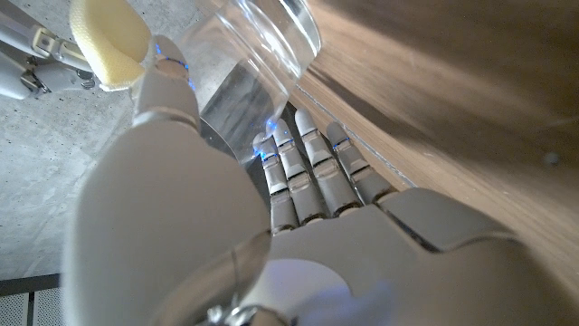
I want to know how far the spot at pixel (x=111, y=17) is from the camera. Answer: Around 21.0 centimetres
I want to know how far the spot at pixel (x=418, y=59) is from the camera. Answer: Around 8.4 centimetres
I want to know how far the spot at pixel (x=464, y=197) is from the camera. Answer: Around 14.7 centimetres
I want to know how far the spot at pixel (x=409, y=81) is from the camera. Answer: Around 9.9 centimetres
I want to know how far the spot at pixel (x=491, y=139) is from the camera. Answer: Around 8.4 centimetres
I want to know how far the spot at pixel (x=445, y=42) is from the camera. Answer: Around 6.8 centimetres
